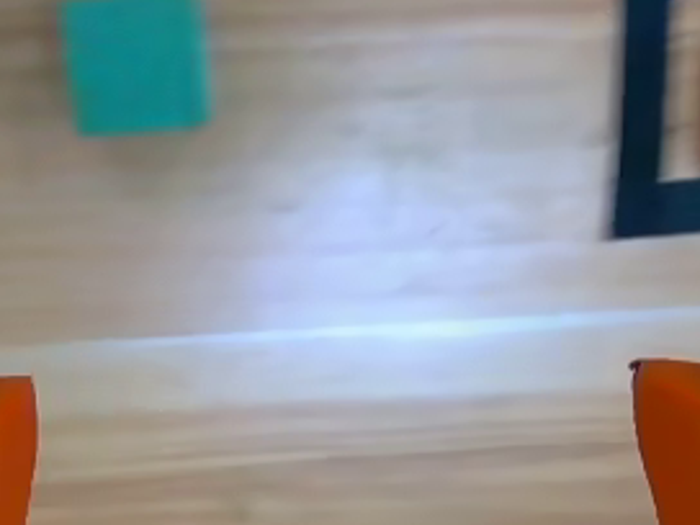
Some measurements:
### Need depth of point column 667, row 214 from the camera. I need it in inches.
14.6 inches

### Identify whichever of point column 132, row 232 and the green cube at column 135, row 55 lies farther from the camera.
point column 132, row 232

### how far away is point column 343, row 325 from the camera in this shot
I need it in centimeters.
36.5 centimeters

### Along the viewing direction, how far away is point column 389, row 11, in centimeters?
34.5 centimeters

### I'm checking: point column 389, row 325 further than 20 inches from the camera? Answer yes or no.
no

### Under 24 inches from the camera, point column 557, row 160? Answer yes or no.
yes

